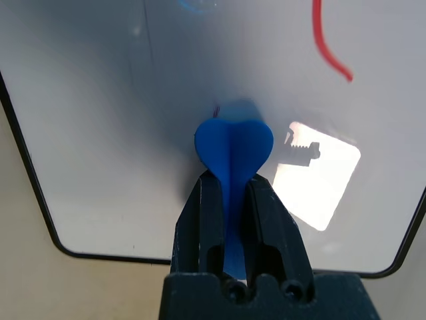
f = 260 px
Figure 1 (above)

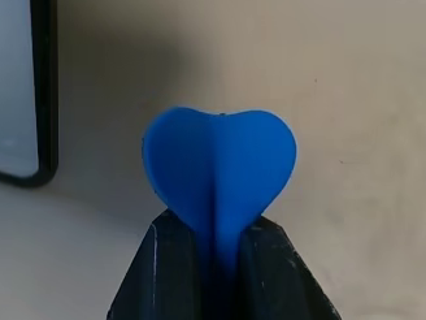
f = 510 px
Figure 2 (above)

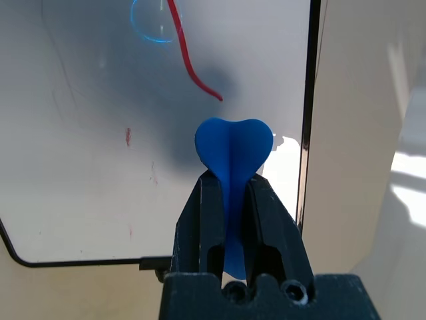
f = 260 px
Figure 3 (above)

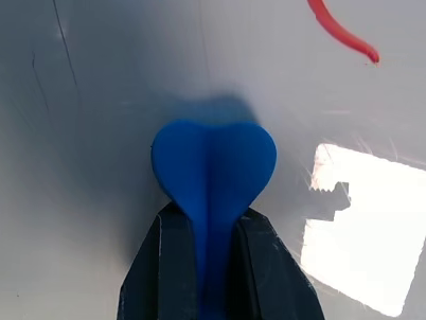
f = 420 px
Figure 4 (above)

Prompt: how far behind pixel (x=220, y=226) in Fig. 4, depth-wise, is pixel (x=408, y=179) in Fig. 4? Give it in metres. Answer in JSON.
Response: {"answer_m": 0.028}

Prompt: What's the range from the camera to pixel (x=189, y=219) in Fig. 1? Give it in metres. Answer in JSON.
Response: {"answer_m": 0.088}

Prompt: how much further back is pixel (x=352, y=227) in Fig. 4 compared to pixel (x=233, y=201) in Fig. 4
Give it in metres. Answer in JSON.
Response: {"answer_m": 0.032}

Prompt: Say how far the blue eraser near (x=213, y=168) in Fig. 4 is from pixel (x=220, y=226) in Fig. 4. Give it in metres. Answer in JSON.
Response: {"answer_m": 0.015}

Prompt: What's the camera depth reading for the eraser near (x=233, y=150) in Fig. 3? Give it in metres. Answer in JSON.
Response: {"answer_m": 0.108}

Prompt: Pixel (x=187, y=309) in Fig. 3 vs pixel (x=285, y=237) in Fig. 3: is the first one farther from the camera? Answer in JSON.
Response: {"answer": false}

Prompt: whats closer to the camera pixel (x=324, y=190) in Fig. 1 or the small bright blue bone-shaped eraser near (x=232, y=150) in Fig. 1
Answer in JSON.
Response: {"answer": "small bright blue bone-shaped eraser near (x=232, y=150) in Fig. 1"}

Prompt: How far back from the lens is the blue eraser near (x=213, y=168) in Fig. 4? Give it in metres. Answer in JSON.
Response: {"answer_m": 0.109}

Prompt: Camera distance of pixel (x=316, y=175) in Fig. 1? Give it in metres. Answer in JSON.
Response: {"answer_m": 0.135}

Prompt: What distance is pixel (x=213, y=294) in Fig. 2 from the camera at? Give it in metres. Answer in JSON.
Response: {"answer_m": 0.105}

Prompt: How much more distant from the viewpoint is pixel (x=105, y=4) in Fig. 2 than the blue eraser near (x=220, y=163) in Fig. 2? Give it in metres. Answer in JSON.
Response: {"answer_m": 0.048}

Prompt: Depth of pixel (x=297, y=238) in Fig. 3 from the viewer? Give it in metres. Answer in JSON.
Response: {"answer_m": 0.080}

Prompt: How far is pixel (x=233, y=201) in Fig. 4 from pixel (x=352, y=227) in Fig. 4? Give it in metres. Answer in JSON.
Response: {"answer_m": 0.053}

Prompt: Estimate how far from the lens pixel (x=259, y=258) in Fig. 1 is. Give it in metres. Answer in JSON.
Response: {"answer_m": 0.082}

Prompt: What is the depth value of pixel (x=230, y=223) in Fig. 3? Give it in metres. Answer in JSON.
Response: {"answer_m": 0.109}

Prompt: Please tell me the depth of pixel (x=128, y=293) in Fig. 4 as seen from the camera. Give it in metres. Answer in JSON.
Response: {"answer_m": 0.083}

